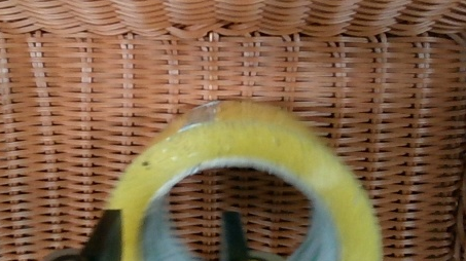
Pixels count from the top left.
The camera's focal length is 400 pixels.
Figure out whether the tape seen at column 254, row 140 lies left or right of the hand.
right
